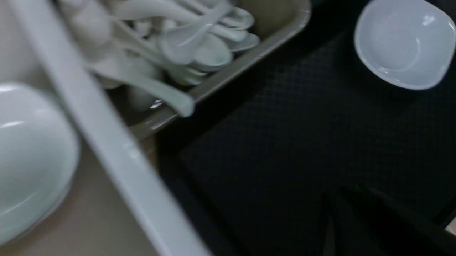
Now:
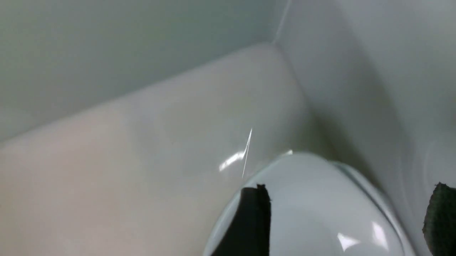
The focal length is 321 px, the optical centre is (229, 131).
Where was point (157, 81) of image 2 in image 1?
out of view
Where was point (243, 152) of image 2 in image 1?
out of view
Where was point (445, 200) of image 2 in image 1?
on the gripper
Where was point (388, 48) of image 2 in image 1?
out of view
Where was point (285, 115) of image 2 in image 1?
out of view
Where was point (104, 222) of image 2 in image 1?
out of view
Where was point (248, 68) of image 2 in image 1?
out of view
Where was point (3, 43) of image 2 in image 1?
out of view
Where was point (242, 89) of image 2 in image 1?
out of view
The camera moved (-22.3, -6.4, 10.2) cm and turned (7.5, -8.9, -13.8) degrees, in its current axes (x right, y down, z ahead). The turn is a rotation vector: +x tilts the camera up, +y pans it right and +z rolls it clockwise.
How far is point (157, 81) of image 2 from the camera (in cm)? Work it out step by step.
Same point in image 1: out of view, so can't triangulate
Estimated depth ≈ 28.9 cm
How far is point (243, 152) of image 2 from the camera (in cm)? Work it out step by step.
Same point in image 1: out of view, so can't triangulate
Estimated depth ≈ 27.6 cm
